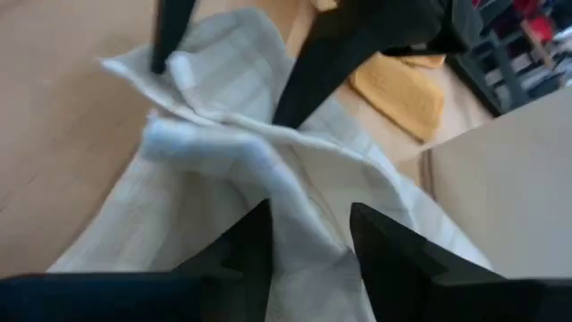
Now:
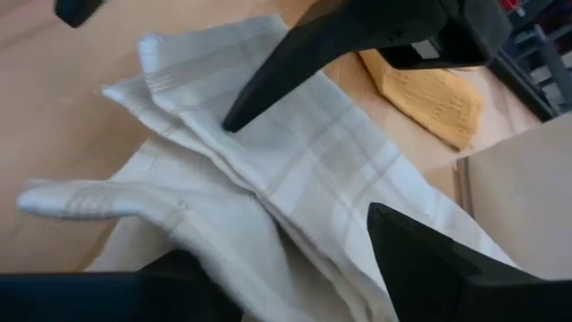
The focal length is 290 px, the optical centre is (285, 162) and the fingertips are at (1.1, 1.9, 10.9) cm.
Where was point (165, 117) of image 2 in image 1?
[168, 92]
